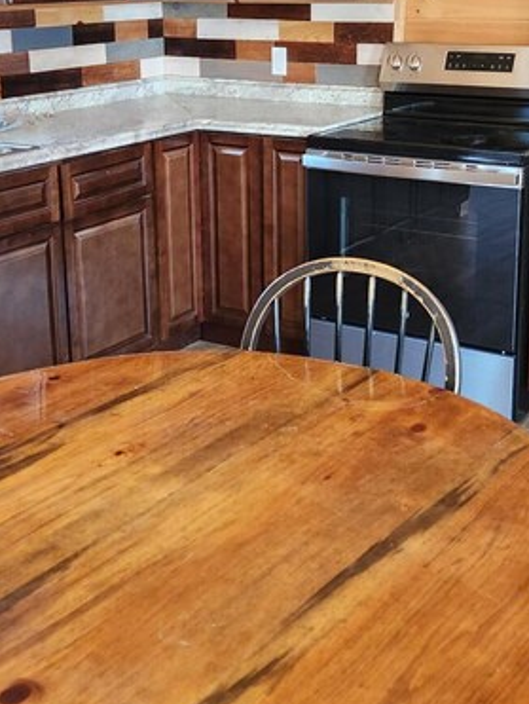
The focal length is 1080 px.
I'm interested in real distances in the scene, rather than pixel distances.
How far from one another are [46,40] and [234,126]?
829mm

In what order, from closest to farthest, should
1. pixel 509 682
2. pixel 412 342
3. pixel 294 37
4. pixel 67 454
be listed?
pixel 509 682 < pixel 67 454 < pixel 412 342 < pixel 294 37

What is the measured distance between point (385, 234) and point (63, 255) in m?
1.04

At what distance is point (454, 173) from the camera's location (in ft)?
10.7

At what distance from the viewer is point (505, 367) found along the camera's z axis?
3391mm

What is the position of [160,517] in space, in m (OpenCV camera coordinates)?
(-0.13, 0.20, 1.35)

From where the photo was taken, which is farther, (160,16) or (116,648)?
(160,16)

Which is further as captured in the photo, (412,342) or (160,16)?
(160,16)

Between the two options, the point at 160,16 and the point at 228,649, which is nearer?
the point at 228,649

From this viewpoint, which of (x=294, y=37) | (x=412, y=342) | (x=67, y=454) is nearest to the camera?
(x=67, y=454)

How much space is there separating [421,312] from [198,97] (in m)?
1.53

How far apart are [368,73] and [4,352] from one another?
174 cm

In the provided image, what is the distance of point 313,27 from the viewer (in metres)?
4.06

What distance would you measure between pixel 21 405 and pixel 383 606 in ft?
2.46

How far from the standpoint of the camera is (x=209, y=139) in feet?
12.6

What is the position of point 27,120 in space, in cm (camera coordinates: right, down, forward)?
(-84, -82, 377)

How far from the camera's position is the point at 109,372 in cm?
181

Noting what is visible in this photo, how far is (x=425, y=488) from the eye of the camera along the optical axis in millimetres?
1418

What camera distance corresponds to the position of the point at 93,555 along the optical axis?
1267 millimetres

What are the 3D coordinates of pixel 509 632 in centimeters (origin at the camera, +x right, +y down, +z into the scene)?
(25, 28, 113)

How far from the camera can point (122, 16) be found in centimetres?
423

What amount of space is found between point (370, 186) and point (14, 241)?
114 cm

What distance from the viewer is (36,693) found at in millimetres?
1036
